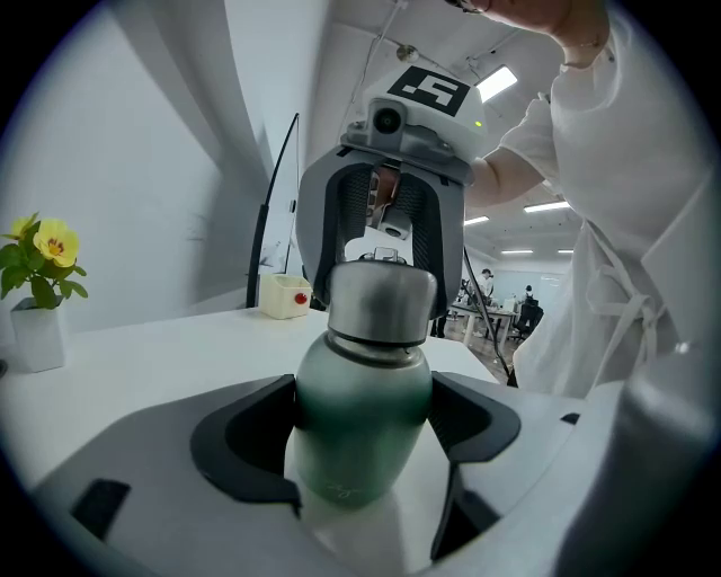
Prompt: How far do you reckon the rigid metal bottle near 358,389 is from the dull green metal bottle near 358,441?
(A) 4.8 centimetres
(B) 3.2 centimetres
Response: B

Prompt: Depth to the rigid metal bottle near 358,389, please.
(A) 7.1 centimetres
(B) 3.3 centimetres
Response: A

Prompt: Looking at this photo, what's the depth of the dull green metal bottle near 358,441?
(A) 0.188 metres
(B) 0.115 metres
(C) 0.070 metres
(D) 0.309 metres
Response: C

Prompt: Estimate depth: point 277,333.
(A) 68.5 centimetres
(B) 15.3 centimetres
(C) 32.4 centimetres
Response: C

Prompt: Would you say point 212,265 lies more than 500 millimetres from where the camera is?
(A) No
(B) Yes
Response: B

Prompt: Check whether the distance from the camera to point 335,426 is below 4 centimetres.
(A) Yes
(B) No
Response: B

